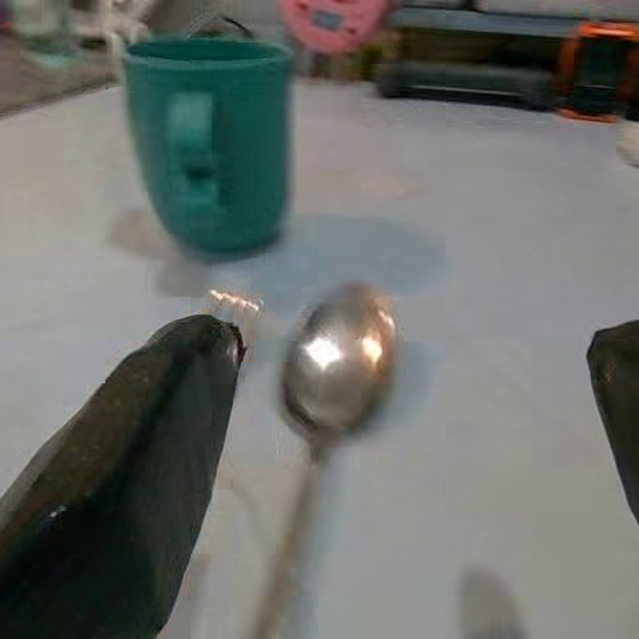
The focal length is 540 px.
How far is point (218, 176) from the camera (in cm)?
23.2
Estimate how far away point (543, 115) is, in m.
0.575
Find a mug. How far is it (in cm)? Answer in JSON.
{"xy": [208, 99], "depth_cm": 21.9}
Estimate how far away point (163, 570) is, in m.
0.068
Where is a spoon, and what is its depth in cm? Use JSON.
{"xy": [338, 366], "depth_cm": 18.2}
